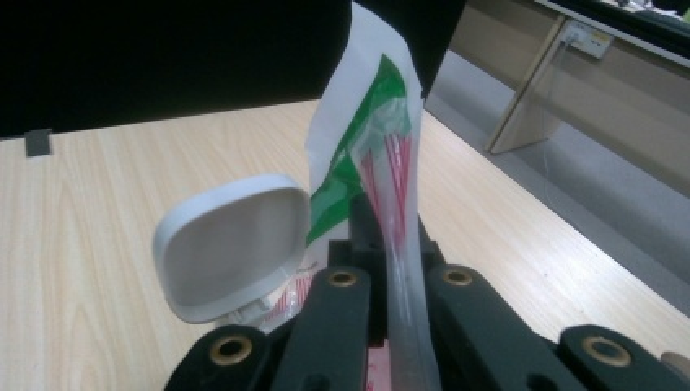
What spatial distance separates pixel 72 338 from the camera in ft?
0.835

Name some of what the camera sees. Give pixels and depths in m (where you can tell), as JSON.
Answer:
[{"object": "lid", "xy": [235, 245], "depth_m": 0.162}, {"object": "bag", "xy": [370, 123]}]

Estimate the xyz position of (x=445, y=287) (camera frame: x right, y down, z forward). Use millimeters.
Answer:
(19, 18, 68)

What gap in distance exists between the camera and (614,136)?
1.299 meters

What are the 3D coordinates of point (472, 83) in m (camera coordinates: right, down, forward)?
(0.801, -0.692, 2.198)

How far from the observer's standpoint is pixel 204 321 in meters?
0.175

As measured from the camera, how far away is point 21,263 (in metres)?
0.286

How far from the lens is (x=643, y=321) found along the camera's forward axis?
0.368m

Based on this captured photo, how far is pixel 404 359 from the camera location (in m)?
0.069

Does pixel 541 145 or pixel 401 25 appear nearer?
pixel 401 25

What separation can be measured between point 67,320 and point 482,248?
389 millimetres

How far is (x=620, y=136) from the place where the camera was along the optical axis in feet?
4.202

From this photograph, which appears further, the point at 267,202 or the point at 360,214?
the point at 267,202

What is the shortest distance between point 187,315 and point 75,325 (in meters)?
0.164

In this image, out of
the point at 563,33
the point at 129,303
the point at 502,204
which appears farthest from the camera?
the point at 563,33

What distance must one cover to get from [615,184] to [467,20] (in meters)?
1.068

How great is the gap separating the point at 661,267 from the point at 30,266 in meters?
1.829

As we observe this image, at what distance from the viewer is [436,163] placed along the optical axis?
19.71 inches
